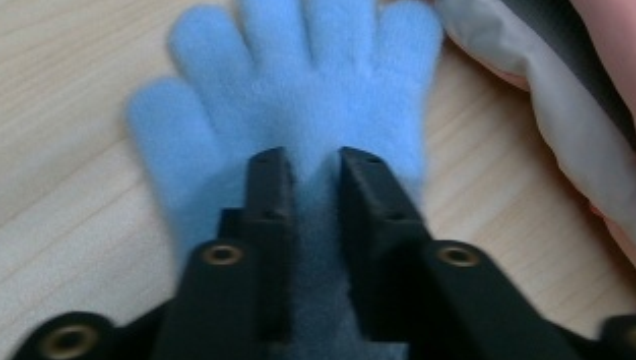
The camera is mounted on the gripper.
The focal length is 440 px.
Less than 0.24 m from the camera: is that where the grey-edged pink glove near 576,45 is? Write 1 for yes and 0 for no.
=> 1
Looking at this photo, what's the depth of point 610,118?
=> approx. 0.105 m
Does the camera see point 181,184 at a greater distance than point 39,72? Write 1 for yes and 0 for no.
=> 0
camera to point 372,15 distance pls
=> approx. 0.123 m
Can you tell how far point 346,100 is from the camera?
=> approx. 0.107 m
